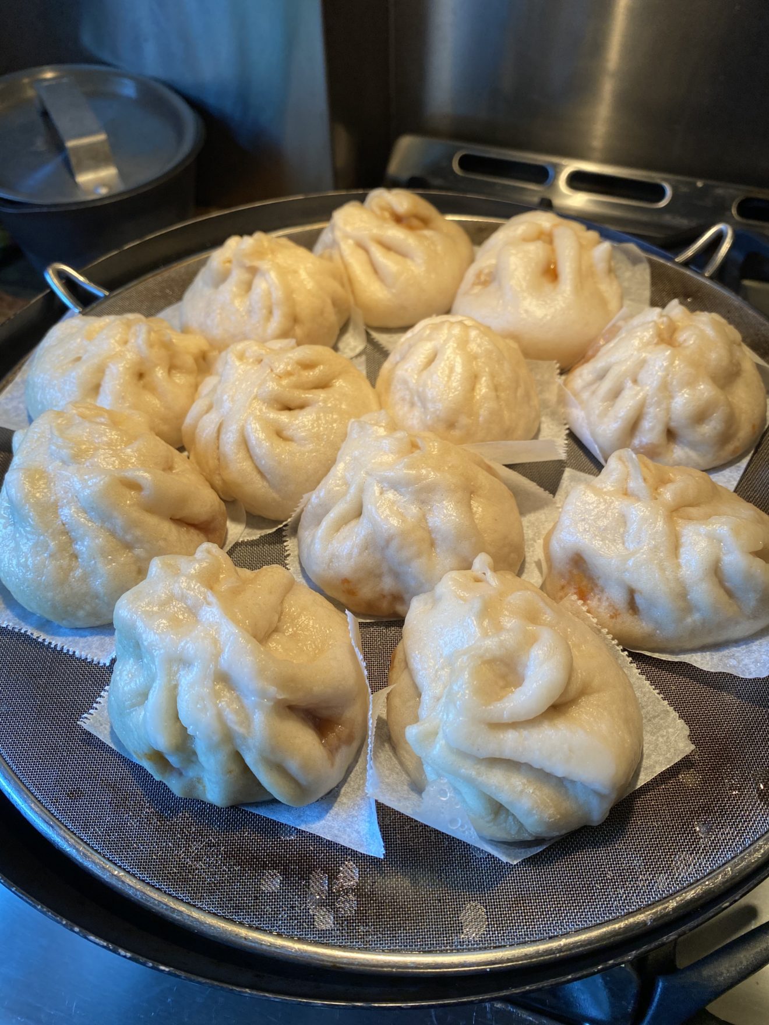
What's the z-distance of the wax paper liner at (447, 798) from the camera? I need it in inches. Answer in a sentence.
From the viewpoint of this photo, the wax paper liner at (447, 798) is 13.2 inches away.
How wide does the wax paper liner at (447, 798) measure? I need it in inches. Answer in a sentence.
The wax paper liner at (447, 798) has a width of 4.4 inches.
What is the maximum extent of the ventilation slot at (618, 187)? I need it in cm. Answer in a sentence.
The longest measurement of the ventilation slot at (618, 187) is around 5.7 centimetres.
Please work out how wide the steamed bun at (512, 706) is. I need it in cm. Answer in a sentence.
The span of the steamed bun at (512, 706) from edge to edge is 7.9 centimetres.
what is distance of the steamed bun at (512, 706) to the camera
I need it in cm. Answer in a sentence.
The steamed bun at (512, 706) appears at a camera distance of 32.7 centimetres.
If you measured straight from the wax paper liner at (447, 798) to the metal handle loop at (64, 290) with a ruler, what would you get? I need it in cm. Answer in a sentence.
The metal handle loop at (64, 290) lies at a distance from the wax paper liner at (447, 798) of about 32.0 centimetres.
